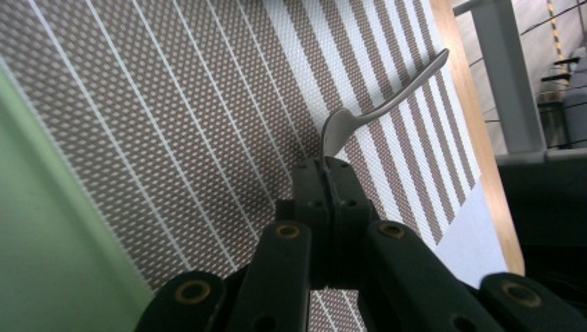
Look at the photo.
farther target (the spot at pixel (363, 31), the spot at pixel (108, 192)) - The spot at pixel (363, 31)
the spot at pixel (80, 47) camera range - 8.0 cm
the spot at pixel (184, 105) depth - 9.6 cm
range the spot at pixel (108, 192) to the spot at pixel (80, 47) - 4.0 cm
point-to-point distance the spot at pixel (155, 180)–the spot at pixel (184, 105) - 2.5 cm
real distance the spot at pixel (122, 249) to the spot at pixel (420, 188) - 16.3 cm
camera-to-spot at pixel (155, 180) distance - 9.0 cm
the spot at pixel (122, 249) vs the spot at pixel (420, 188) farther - The spot at pixel (420, 188)
